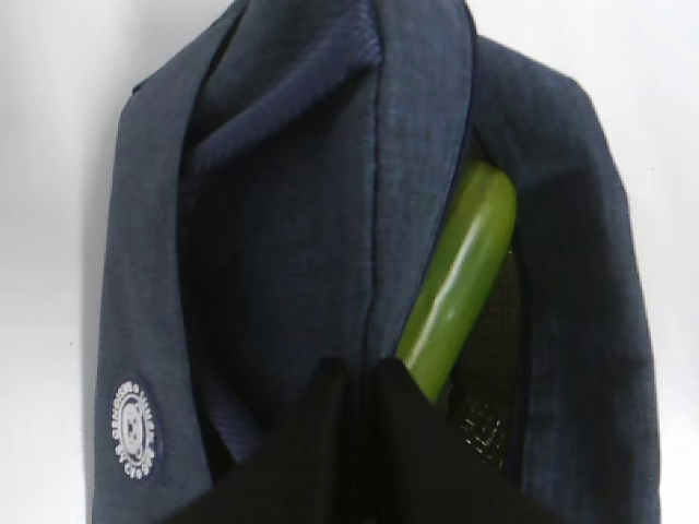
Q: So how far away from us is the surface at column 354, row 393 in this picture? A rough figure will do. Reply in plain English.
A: Seen from the camera, the surface at column 354, row 393 lies at a depth of 4 inches.
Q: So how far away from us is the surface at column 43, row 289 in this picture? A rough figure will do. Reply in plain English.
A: Seen from the camera, the surface at column 43, row 289 lies at a depth of 11 inches.
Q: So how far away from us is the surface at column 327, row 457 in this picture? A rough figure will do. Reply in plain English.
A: Seen from the camera, the surface at column 327, row 457 lies at a depth of 3 inches.
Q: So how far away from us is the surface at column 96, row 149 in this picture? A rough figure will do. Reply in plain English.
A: Seen from the camera, the surface at column 96, row 149 lies at a depth of 11 inches.
